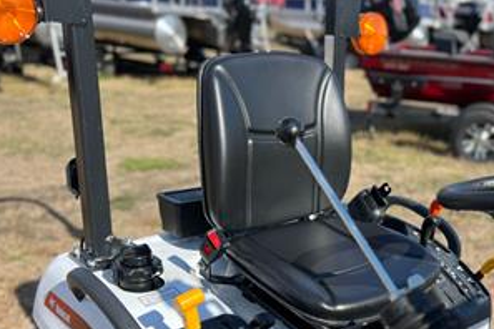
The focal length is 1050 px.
Seen from the camera, the seat cushion lies at a depth of 2.2 m.
Seen from the camera, the seat backrest lies at a depth of 2.3 m.
A straight line from the seat backrest at x=253, y=143 to the seat cushion at x=330, y=266 would be 0.3 m long.
The distance from the camera to the point at x=87, y=255 is 2.3 m.
From the viewpoint of this photo, the point at x=180, y=201 is 2.5 m away.
For the point at x=261, y=137 versus the point at x=12, y=15, the deeper object is the point at x=261, y=137.
The distance of the point at x=180, y=201 from the point at x=261, y=137 is about 0.3 m.
